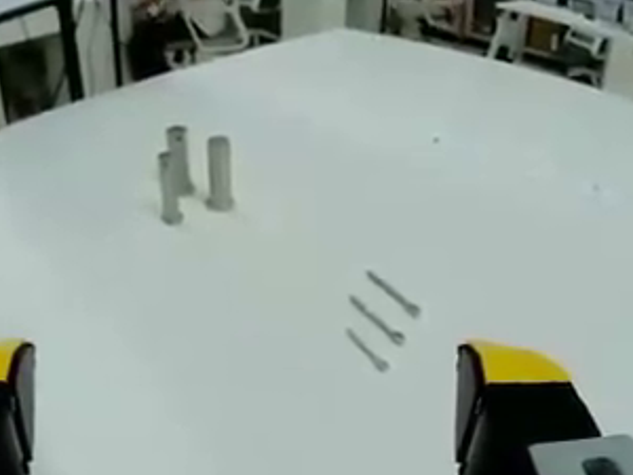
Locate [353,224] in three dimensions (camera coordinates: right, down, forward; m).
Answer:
(0.032, -0.011, 0.392)

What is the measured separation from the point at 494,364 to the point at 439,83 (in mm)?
738

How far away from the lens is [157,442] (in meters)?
0.209

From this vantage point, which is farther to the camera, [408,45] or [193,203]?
[408,45]

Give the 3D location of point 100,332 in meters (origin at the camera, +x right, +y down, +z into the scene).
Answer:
(-0.136, 0.067, 0.263)

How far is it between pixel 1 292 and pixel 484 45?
4.975 meters

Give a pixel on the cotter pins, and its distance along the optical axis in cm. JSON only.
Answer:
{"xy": [372, 317], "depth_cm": 30.2}

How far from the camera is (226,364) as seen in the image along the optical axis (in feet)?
0.852

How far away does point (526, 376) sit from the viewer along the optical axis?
126 millimetres

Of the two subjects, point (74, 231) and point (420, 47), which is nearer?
point (74, 231)

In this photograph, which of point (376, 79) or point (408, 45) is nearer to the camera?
point (376, 79)

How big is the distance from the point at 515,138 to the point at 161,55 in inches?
86.92

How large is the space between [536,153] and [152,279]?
49.9 cm

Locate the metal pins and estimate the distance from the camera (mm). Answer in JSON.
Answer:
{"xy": [220, 172], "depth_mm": 372}

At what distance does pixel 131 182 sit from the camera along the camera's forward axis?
1.370 ft

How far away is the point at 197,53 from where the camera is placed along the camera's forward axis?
226.4cm

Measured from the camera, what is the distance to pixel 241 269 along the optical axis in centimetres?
33.2

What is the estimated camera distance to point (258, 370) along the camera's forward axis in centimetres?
25.9

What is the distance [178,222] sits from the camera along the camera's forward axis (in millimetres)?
372
